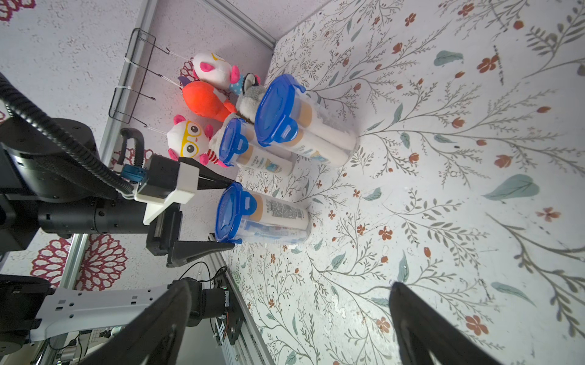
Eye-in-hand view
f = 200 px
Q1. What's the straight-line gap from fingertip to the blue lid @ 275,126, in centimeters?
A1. About 18.9 centimeters.

